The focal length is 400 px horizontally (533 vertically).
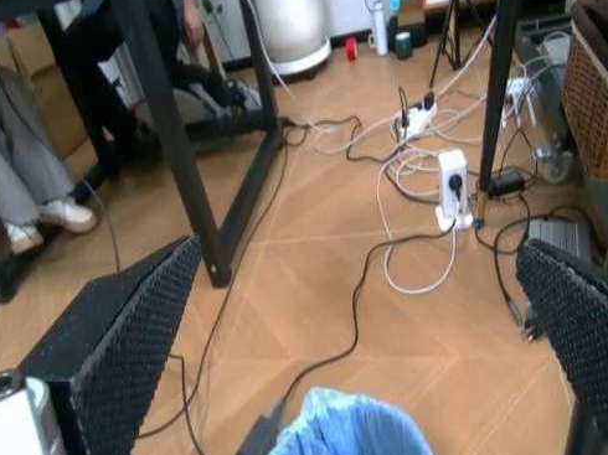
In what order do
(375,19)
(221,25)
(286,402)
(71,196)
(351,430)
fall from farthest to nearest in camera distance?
(221,25) > (375,19) > (71,196) > (286,402) > (351,430)

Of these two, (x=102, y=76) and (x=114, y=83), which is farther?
(x=114, y=83)

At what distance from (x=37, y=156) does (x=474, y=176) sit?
155.0cm

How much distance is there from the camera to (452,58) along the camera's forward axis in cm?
187.2

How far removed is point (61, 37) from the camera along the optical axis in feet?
6.138

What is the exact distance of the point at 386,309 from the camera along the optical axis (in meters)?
0.998

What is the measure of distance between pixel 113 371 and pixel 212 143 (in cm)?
188.1

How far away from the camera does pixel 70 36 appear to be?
6.013ft

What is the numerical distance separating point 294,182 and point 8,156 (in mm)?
984

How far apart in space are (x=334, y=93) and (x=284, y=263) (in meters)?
1.039

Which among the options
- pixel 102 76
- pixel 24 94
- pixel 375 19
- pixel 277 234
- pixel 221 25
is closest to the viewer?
pixel 277 234

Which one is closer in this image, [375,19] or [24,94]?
[24,94]

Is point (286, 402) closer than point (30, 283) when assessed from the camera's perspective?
Yes

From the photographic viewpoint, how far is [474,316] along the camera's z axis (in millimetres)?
911

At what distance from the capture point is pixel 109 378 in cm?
8.8

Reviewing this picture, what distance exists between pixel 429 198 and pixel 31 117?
1427mm

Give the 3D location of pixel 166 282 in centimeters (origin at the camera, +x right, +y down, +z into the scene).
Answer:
(-3.8, 1.2, 11.4)

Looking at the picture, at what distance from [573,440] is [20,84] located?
5.831 ft

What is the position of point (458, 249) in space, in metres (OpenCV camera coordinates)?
(0.425, 0.046, 1.073)

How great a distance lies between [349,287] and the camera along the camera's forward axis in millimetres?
1089

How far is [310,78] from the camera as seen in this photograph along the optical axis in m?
2.279

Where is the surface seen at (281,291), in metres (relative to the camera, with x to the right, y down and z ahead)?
(-0.062, 0.138, 1.145)

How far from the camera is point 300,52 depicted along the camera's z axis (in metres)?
2.219
